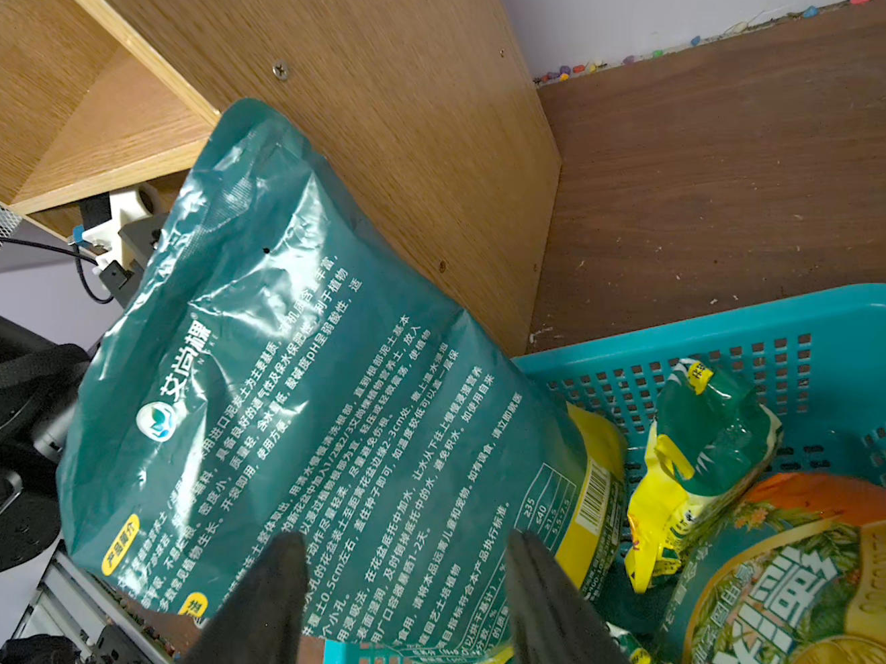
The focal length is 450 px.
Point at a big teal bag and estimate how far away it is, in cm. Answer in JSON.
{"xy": [299, 394], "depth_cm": 19.8}
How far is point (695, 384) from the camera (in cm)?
23.1
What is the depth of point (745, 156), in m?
0.407
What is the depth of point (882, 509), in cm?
17.8
